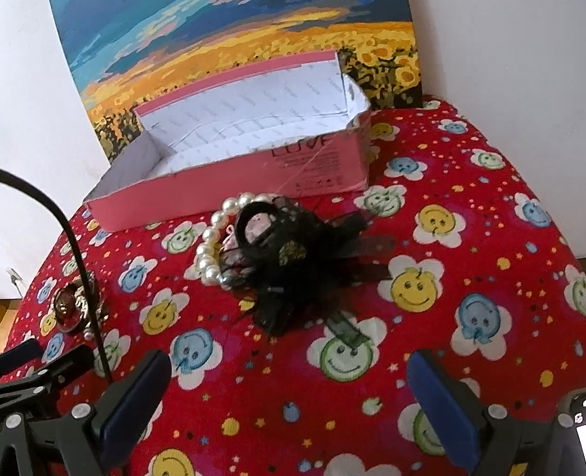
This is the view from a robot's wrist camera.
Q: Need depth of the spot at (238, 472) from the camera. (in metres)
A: About 0.097 metres from the camera.
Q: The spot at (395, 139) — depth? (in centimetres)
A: 27.0 centimetres or so.
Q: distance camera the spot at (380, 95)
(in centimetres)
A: The spot at (380, 95) sits about 32.9 centimetres away.
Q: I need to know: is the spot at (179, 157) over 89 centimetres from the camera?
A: nope
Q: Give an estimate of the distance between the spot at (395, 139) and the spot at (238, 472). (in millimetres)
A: It's about 301 millimetres.
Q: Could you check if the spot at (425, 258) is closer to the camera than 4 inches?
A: nope
